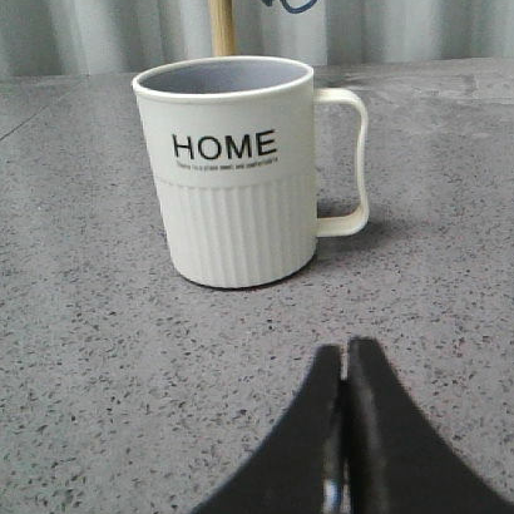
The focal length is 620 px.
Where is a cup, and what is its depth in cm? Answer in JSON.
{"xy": [230, 119], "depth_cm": 26.0}
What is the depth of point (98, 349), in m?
0.26
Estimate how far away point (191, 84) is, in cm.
32.1
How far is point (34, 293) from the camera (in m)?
0.30
